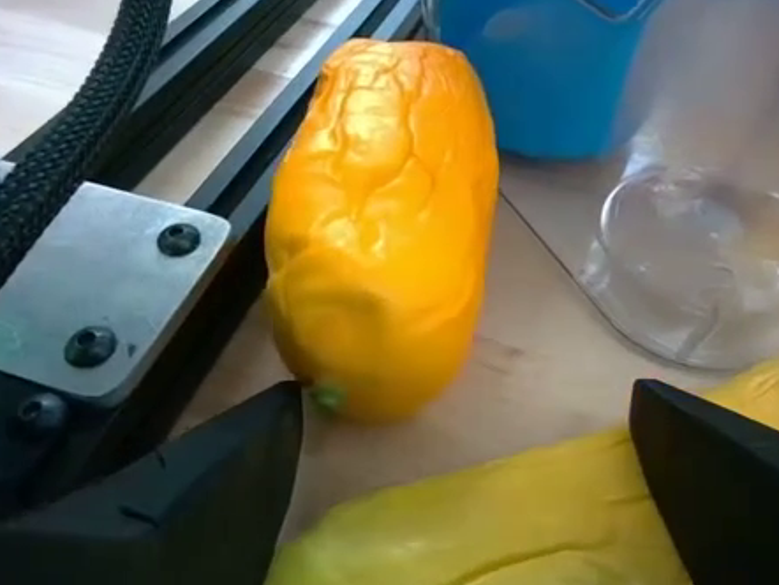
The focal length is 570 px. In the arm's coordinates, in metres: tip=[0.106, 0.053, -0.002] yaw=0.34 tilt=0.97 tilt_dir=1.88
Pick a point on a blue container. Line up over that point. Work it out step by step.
Blue container: pixel (556, 67)
Where the gripper would land: (460, 447)
Offset right in the image ≈ 0.028 m
Offset up in the image ≈ 0.098 m
Image right, in the arm's axes = (cos(yaw), sin(yaw)) = (cos(0.34), sin(0.34)) = (0.943, 0.333)
Image up, in the arm's axes = (-sin(yaw), cos(yaw)) = (-0.333, 0.943)
Move = offset right × image right + offset up × image up = 0.028 × (0.943, 0.333) + 0.098 × (-0.333, 0.943) = (-0.006, 0.102) m
New position = tip + move = (0.106, 0.053) + (-0.006, 0.102) = (0.100, 0.155) m
Distance to move = √((-0.006)² + 0.102²) = 0.102 m
Lined up before the move (within 0.02 m)? 0.102 ≥ 0.02, so no
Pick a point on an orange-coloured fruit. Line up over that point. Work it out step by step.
Orange-coloured fruit: pixel (381, 228)
Where the gripper would land: (460, 447)
Offset right in the image ≈ -0.017 m
Offset up in the image ≈ 0.020 m
Image right, in the arm's axes = (cos(yaw), sin(yaw)) = (cos(0.34), sin(0.34)) = (0.943, 0.333)
Image up, in the arm's axes = (-sin(yaw), cos(yaw)) = (-0.333, 0.943)
Move = offset right × image right + offset up × image up = -0.017 × (0.943, 0.333) + 0.020 × (-0.333, 0.943) = (-0.023, 0.013) m
New position = tip + move = (0.106, 0.053) + (-0.023, 0.013) = (0.083, 0.066) m
Distance to move = √((-0.023)² + 0.013²) = 0.026 m
Lined up before the move (within 0.02 m)? 0.026 ≥ 0.02, so no
